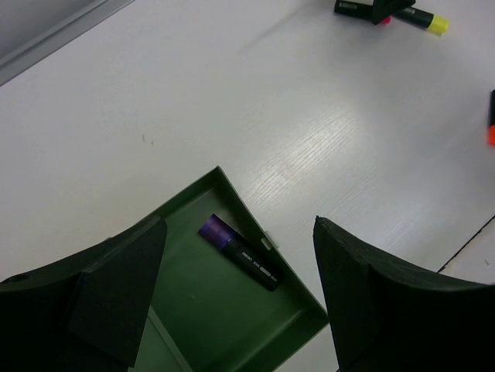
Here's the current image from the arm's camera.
lateral delta fingertips to the green tray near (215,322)
Reply in plain English. Answer: Roughly 3.1 cm left.
How far forward is the green tray, measured from the fingertips along where the gripper points? Reply in plain English. Answer: 1.5 cm.
